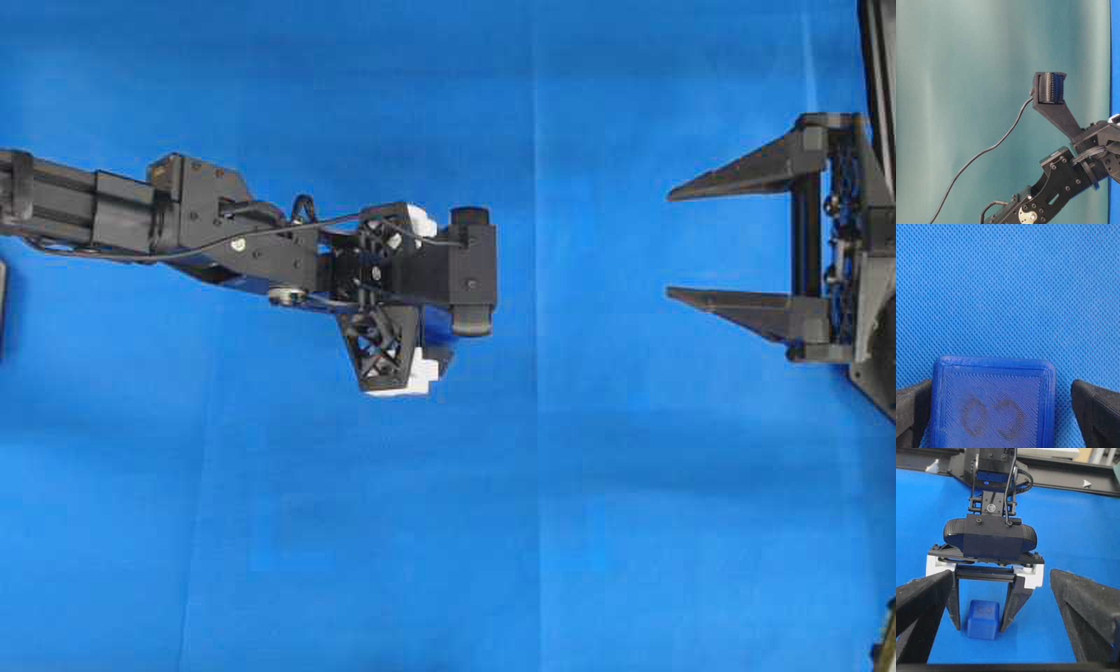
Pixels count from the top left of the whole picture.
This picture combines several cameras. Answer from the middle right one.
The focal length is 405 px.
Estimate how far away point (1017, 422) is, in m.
0.142
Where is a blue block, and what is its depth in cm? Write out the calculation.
Position in the image: (993, 415)
Opposite edges: (931, 413), (1053, 418)
Size in pixels = √((1053 - 931)² + (418 - 413)²) = 122 px
True size ≈ 4.3 cm
Depth = focal length × true size / size in pixels = 405 × 4.3 / 122 = 14.3 cm
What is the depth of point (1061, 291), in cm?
17.2
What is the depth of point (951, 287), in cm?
17.3
